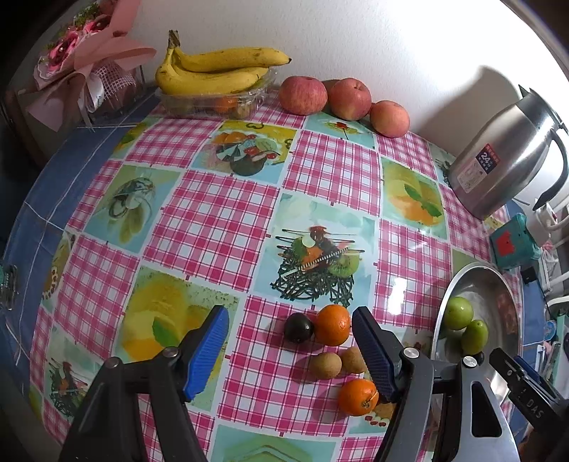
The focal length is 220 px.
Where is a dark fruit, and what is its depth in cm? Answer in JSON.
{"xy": [299, 328], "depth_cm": 17.2}
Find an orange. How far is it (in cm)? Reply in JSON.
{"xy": [358, 397], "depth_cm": 14.5}
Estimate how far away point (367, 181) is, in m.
0.267
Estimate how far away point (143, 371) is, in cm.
6.1
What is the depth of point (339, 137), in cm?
29.9
